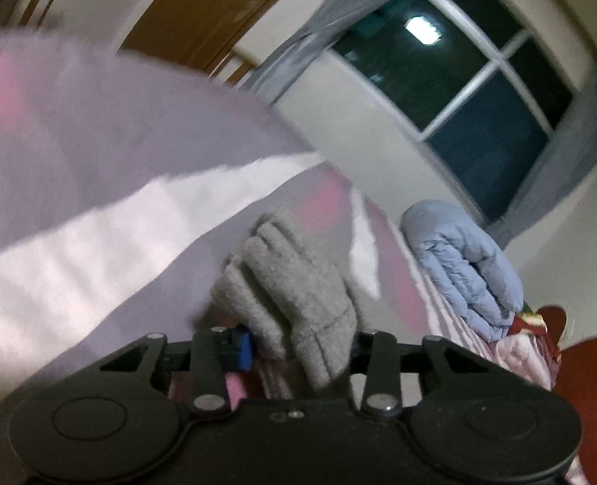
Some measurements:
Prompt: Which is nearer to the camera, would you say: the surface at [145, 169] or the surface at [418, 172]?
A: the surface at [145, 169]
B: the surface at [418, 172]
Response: A

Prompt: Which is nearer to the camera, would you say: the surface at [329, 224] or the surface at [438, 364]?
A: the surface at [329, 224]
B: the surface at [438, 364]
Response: B

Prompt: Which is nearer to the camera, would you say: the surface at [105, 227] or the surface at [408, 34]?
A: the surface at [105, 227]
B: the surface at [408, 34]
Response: A

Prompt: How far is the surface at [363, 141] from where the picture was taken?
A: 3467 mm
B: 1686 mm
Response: B

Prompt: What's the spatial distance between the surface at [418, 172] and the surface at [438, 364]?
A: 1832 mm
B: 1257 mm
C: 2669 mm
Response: A

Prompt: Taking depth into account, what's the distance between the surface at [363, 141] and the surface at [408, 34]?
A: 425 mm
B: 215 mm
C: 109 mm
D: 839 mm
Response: D

